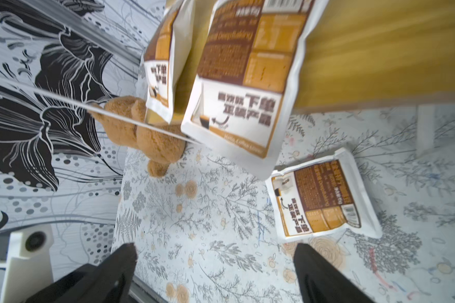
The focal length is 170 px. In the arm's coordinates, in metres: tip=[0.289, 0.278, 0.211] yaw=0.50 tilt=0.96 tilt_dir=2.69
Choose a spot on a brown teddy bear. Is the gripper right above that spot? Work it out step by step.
Brown teddy bear: pixel (163, 148)
Going straight down, the gripper lands at: (301, 225)
Error right in the picture ≈ -0.238 m
Error up in the picture ≈ 0.130 m
Picture right, in the arm's axes = (cos(yaw), sin(yaw)) = (cos(0.50), sin(0.50)) = (0.878, 0.479)
Picture up, in the arm's axes = (-sin(yaw), cos(yaw)) = (-0.479, 0.878)
Move = error right × picture right + error up × picture up = -0.238 × (0.878, 0.479) + 0.130 × (-0.479, 0.878) = (-0.271, 0.000) m
New position = tip + move = (0.289, 0.278) + (-0.271, 0.000) = (0.018, 0.278) m
Length of the move = √((-0.271)² + 0.000²) = 0.271 m
Lined up (within 0.02 m)? 0.271 ≥ 0.02, so no
